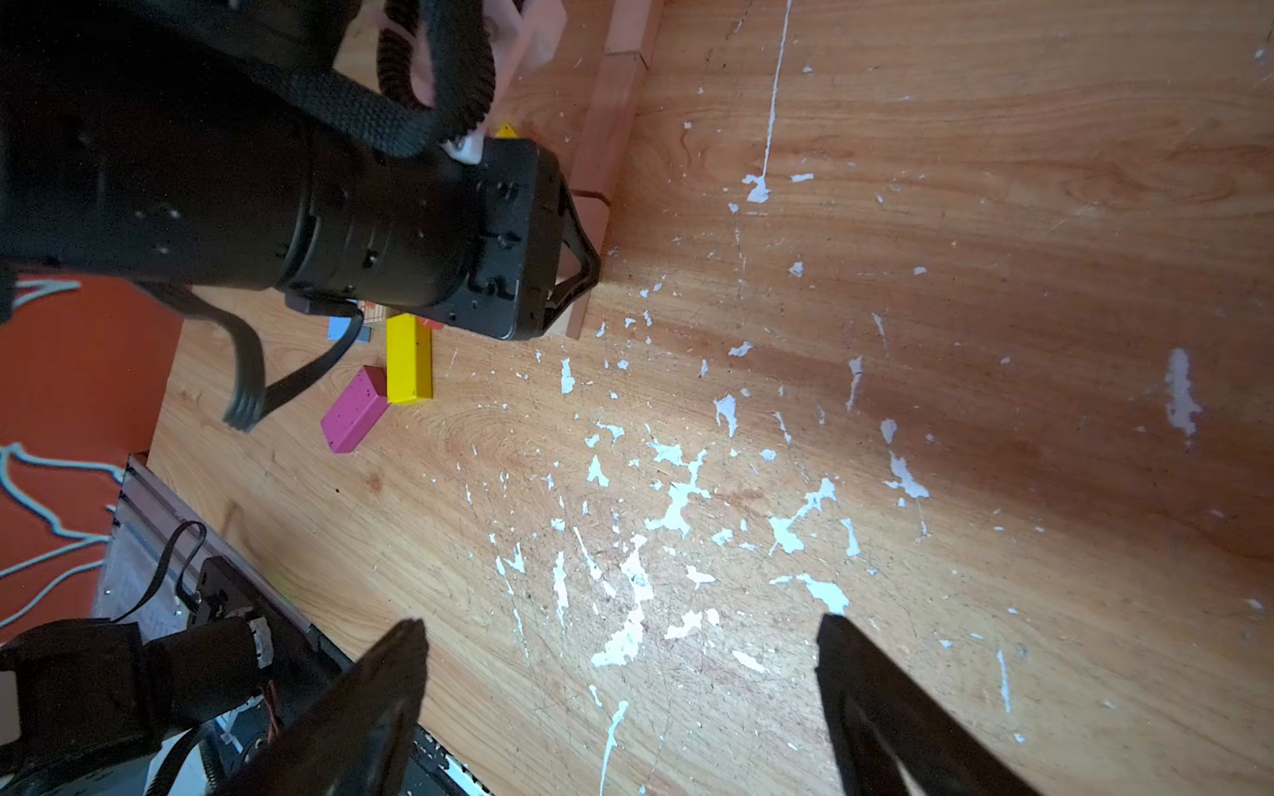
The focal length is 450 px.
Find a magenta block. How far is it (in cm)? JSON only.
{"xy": [360, 404], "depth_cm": 32.2}
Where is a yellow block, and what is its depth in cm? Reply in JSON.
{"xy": [409, 338], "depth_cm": 30.8}
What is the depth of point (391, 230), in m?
0.148
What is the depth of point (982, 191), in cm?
18.9
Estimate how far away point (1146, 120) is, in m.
0.170
